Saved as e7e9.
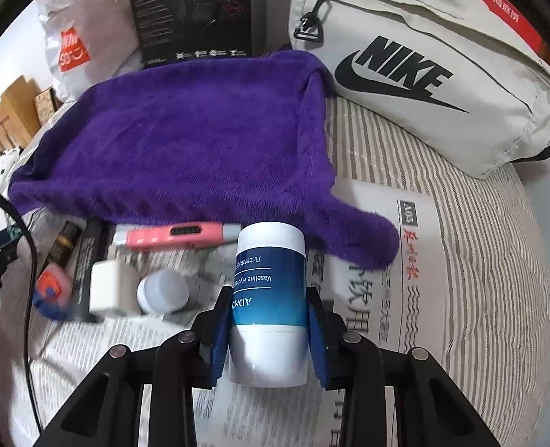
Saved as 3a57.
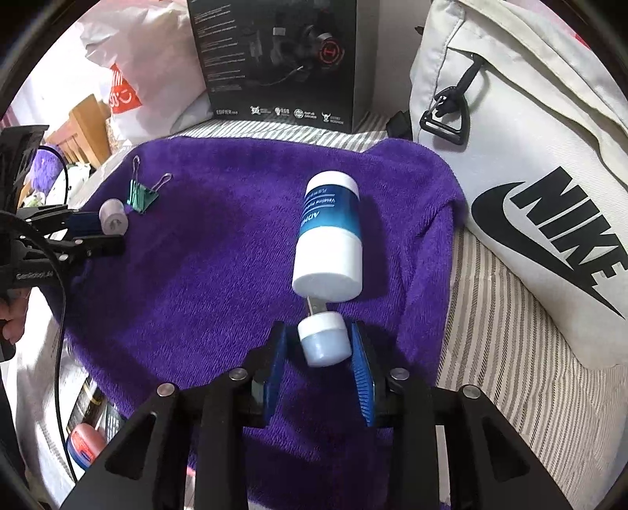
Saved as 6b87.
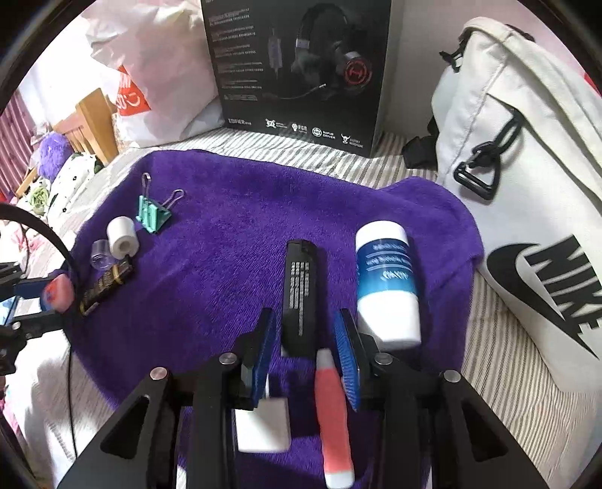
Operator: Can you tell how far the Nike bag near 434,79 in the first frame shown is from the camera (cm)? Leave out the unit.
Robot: 14.9
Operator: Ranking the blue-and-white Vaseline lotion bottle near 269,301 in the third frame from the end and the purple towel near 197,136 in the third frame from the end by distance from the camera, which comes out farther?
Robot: purple towel
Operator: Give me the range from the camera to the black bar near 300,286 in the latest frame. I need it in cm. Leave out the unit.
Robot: 14.3
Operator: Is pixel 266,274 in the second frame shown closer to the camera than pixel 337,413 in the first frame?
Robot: no
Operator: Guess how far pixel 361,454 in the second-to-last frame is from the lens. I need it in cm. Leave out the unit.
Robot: 9.2
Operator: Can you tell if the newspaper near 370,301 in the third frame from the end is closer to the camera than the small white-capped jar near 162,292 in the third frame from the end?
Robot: no
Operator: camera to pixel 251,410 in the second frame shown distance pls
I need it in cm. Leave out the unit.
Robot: 6.5
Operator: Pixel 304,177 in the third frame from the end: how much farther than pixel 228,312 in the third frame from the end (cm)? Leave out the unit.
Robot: 3.4
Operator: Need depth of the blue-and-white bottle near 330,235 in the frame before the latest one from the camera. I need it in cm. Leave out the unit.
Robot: 11.8
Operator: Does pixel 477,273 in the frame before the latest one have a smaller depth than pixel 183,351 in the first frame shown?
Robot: no
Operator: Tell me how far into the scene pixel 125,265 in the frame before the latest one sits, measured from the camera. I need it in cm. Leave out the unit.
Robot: 15.7
